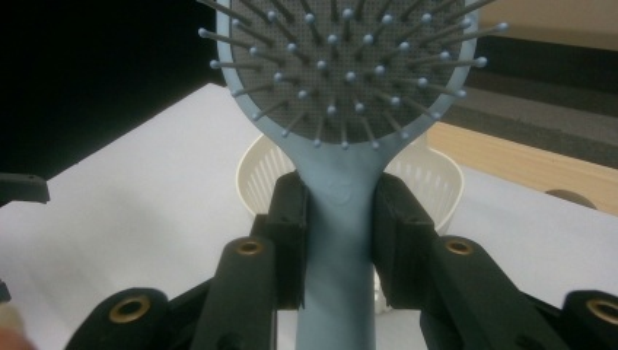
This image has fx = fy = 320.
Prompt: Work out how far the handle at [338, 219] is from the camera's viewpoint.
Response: about 3.6 inches

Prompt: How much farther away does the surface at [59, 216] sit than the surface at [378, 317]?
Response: about 4.6 inches

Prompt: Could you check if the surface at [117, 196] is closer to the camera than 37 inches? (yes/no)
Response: yes

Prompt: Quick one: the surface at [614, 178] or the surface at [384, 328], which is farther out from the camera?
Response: the surface at [614, 178]

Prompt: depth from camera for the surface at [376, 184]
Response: about 3.7 inches

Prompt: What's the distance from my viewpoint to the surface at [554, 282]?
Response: about 10.0 inches

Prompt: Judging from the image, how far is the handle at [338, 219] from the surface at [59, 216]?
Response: about 16.2 inches

